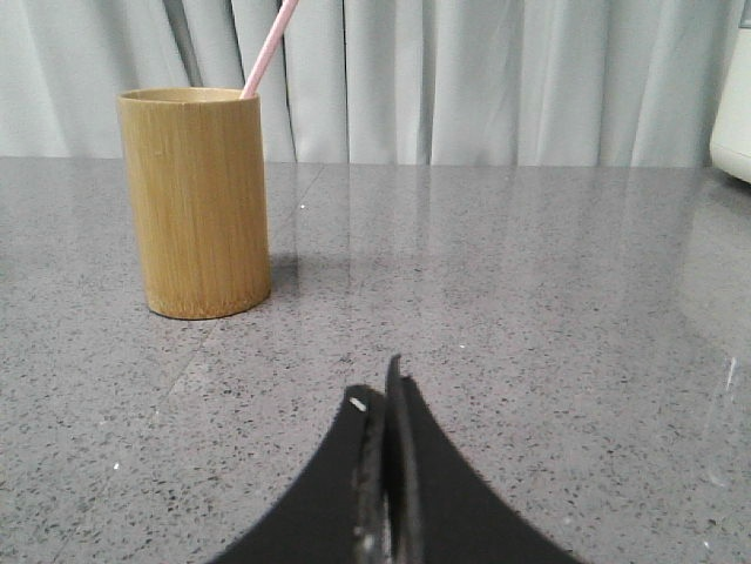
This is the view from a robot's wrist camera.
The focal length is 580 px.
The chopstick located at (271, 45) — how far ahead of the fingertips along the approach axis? Looks like 27.5 cm.
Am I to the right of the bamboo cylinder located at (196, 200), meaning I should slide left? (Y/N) Y.
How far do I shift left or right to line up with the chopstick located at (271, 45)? Around 6.5 cm to the left.
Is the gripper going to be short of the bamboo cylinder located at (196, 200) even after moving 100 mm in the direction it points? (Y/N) Y.
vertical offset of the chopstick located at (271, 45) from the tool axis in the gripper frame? Go 7.4 cm up.
